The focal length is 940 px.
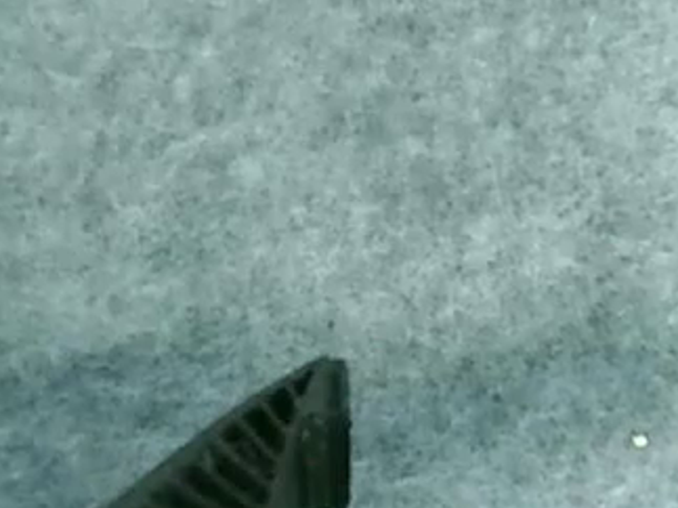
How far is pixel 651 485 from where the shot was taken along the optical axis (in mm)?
142

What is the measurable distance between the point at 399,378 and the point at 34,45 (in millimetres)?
76

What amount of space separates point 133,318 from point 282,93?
41 mm

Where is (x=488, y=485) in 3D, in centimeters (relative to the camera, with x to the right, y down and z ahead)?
(2.2, 3.5, 14.3)

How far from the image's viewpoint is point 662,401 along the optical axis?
0.143 metres

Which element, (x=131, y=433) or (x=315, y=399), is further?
(x=131, y=433)

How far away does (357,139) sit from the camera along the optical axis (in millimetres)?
148

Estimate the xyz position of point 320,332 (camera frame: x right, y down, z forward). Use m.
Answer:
(-0.003, 0.012, 0.145)

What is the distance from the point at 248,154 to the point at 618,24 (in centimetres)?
6.3

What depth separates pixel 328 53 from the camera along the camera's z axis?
149mm

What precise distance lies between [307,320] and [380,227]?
1.8cm

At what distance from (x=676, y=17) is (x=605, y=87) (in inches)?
0.68

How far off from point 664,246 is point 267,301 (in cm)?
6.2

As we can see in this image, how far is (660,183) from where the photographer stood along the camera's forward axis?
146mm

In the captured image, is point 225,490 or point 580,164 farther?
point 580,164

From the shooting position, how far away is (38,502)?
5.62 inches

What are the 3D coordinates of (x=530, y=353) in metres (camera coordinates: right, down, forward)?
(0.029, 0.015, 0.144)

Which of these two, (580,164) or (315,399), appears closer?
(315,399)

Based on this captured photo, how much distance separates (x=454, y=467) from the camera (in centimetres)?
14.3

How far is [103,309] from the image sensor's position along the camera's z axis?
146mm

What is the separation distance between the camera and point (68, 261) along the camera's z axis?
0.481 ft
